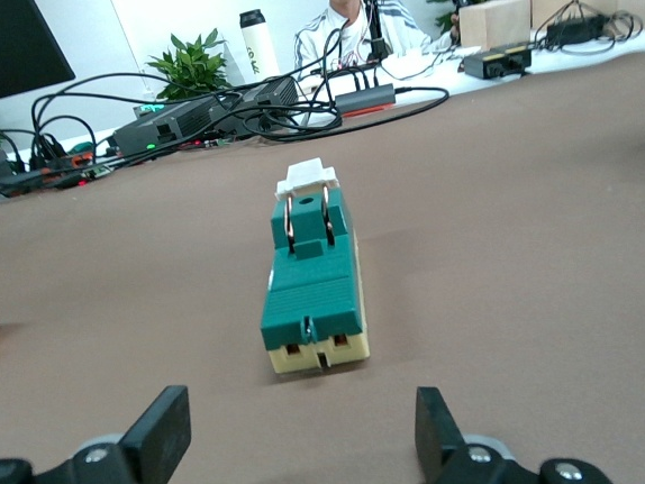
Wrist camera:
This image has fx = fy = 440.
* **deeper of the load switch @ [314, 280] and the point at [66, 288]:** the point at [66, 288]
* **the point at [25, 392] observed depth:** 9.2 inches
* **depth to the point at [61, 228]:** 19.6 inches
